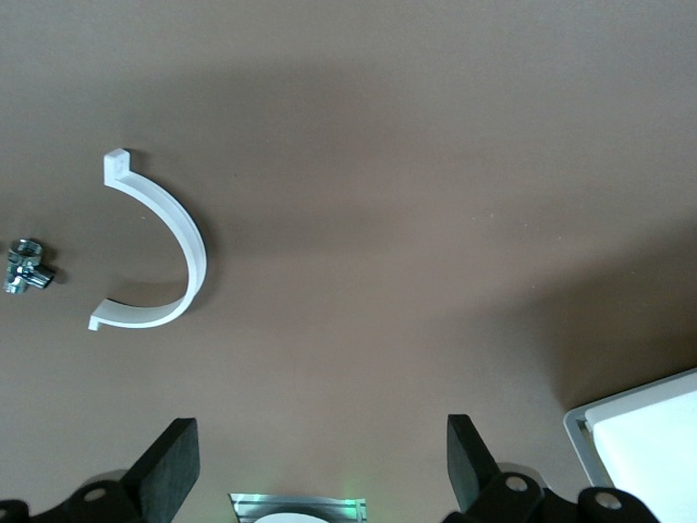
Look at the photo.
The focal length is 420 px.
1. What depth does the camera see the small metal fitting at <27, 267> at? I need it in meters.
0.400 meters
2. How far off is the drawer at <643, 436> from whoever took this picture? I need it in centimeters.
42.5 centimeters
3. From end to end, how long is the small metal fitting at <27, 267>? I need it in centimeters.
4.6 centimeters
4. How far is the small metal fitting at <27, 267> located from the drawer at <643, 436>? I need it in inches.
24.8 inches
